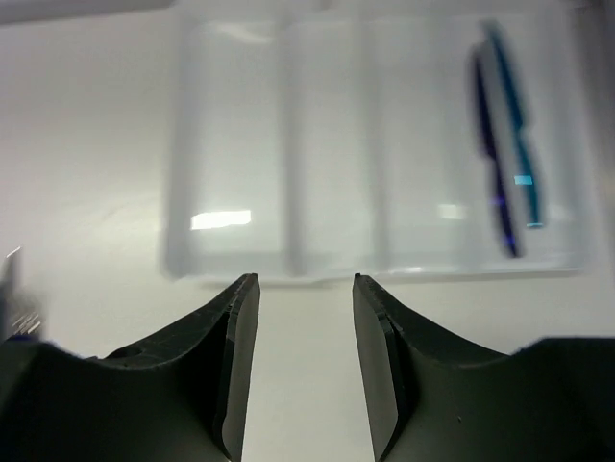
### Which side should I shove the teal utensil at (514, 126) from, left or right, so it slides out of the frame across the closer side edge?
left

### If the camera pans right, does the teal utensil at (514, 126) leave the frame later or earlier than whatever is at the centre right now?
later

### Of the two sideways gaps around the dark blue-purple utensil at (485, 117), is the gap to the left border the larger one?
yes

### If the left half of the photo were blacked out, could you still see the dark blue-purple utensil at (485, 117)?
yes

